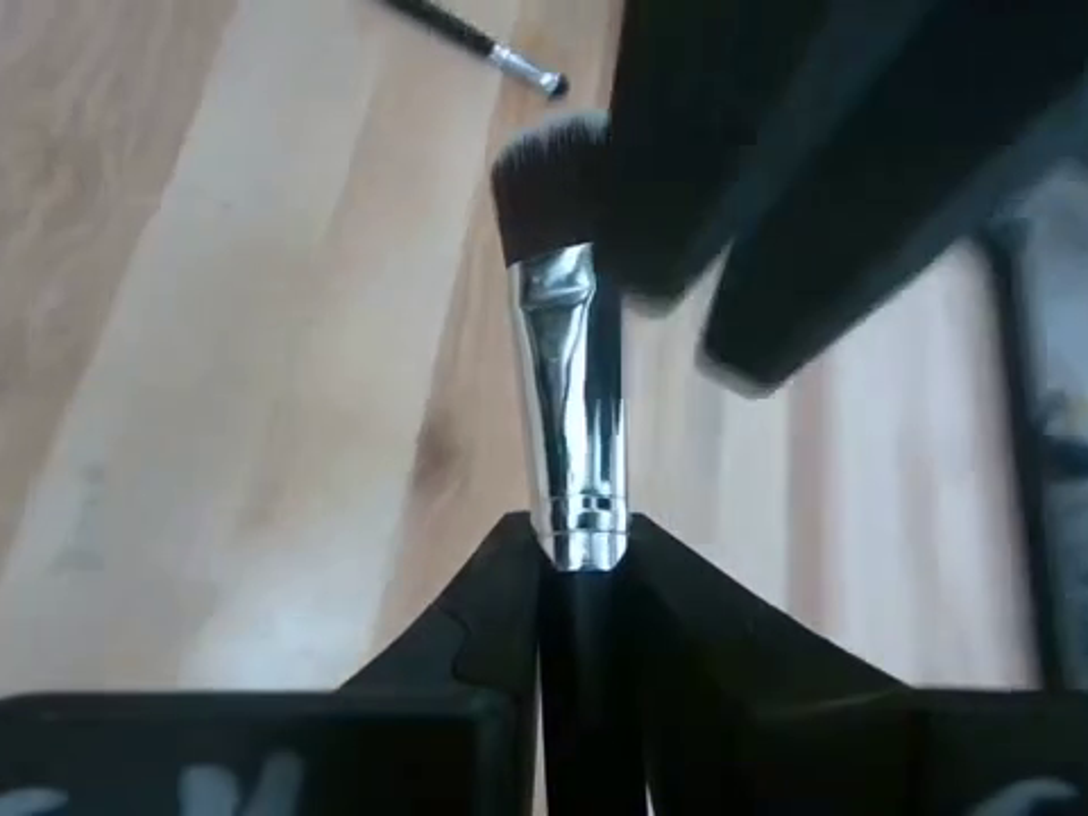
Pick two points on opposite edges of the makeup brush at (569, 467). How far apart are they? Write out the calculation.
Real span ≈ 1.1 cm
Edges: (532, 471), (624, 463)
Span in pixels = √((624 - 532)² + (471 - 463)²) = 92 px
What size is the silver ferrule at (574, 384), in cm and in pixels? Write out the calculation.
Real span ≈ 3.7 cm
Edges: (561, 249), (592, 570)
Span in pixels = √((592 - 561)² + (570 - 249)²) = 322 px
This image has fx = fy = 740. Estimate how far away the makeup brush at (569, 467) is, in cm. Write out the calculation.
Depth = focal length × real span / span in pixels = 740 × 1.1 / 92 = 8.8 cm
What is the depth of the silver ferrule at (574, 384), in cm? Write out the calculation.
Depth = focal length × real span / span in pixels = 740 × 3.7 / 322 = 8.5 cm
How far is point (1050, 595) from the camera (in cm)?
43.5
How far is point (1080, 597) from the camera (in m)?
0.441
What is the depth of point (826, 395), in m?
0.360
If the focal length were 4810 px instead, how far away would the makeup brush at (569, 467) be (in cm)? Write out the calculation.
Depth = focal length × real span / span in pixels = 4810 × 1.1 / 92 = 57.5 cm
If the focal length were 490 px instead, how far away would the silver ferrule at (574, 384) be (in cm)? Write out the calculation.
Depth = focal length × real span / span in pixels = 490 × 3.7 / 322 = 5.6 cm
